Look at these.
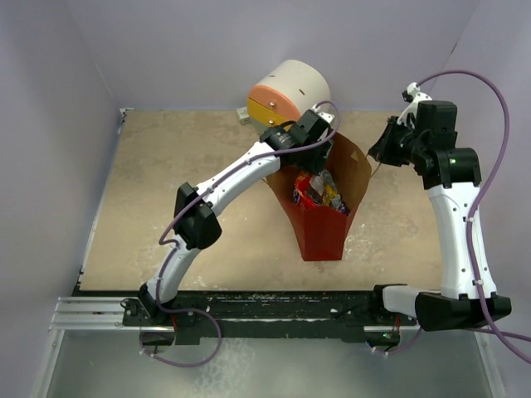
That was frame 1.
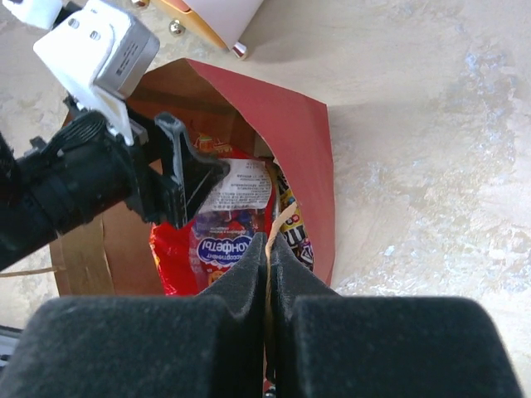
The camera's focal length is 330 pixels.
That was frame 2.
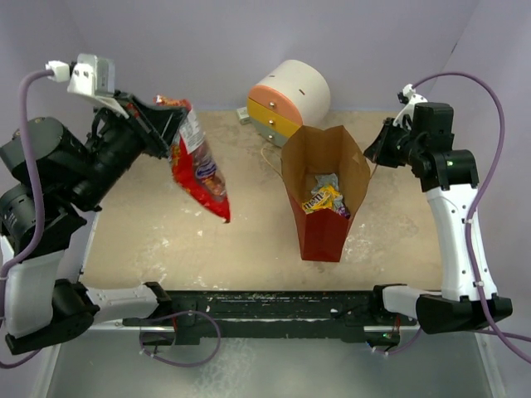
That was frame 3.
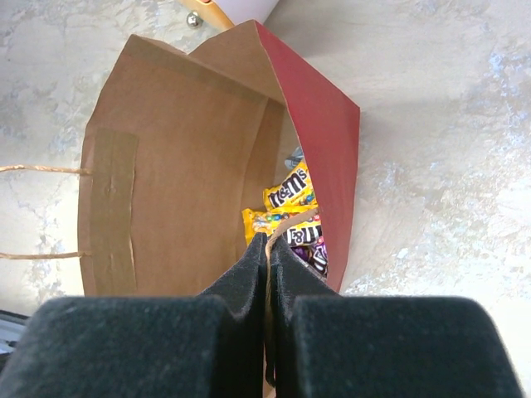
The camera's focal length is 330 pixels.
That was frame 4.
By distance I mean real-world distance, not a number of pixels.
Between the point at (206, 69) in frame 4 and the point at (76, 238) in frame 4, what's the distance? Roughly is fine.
Roughly 49 cm.
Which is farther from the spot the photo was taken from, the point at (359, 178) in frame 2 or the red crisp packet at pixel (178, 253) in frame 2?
The point at (359, 178) in frame 2 is the farther one.
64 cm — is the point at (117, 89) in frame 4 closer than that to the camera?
yes
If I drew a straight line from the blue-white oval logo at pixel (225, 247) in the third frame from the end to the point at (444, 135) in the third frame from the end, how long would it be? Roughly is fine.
Around 30 cm.
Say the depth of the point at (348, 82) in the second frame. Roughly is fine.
Around 45 cm.
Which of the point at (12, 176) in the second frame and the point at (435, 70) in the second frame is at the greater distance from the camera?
It's the point at (435, 70) in the second frame.
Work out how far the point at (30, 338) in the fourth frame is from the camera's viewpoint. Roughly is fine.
3 cm from the camera.
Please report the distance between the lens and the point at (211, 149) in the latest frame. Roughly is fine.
Somewhere near 37 cm.
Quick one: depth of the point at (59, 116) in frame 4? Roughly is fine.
It's 63 cm away.
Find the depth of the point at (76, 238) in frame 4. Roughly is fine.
It's 62 cm away.
